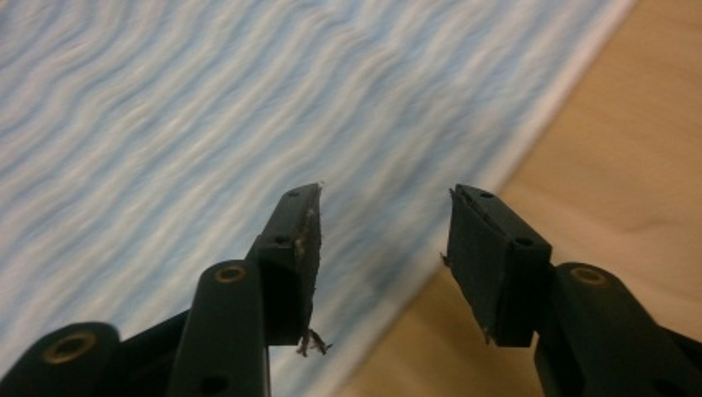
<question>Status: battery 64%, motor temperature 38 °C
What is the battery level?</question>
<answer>64%</answer>
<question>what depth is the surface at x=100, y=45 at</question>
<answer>188 mm</answer>
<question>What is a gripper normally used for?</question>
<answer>It is used to grasp and move objects.</answer>
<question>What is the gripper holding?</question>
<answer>The gripper isn't holding anything; its jaws are open and empty.</answer>
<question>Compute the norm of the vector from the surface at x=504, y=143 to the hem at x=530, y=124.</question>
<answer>14 mm</answer>
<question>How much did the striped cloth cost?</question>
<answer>Can't tell from the photo.</answer>
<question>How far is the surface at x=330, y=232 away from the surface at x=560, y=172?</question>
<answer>96 mm</answer>
